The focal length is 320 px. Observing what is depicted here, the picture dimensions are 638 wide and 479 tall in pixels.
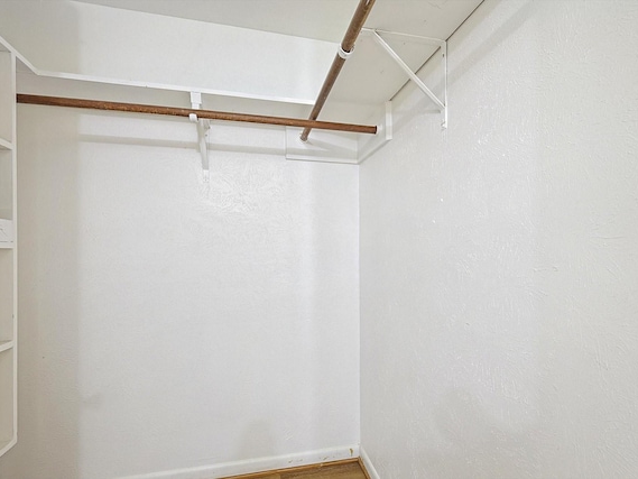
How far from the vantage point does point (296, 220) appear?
187 centimetres

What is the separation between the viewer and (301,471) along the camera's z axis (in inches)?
71.2

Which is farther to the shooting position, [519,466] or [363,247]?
[363,247]

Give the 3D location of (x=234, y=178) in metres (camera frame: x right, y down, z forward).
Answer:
(-0.46, -0.34, 1.78)

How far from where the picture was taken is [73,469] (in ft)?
5.26

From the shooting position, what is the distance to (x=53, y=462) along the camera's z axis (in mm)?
1578

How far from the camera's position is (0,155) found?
1.22m

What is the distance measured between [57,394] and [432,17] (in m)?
2.26

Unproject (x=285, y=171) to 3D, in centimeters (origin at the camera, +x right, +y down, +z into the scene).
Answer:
(-19, -39, 185)

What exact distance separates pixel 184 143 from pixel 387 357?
1.51 m

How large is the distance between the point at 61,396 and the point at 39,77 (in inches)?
58.1

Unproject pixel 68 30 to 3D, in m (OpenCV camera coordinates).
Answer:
(-1.16, -0.97, 1.53)

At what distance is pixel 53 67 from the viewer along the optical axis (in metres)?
1.52

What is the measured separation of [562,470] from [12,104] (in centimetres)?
200

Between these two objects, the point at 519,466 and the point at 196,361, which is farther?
the point at 196,361

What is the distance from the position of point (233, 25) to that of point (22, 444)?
228 centimetres

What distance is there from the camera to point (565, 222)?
67cm

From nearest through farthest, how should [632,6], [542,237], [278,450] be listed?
1. [632,6]
2. [542,237]
3. [278,450]

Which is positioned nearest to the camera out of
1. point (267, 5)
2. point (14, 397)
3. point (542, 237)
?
point (542, 237)

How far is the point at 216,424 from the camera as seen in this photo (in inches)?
69.0

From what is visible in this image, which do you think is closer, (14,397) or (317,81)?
(14,397)

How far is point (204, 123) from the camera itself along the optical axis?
1.55 meters

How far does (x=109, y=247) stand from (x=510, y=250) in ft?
5.76
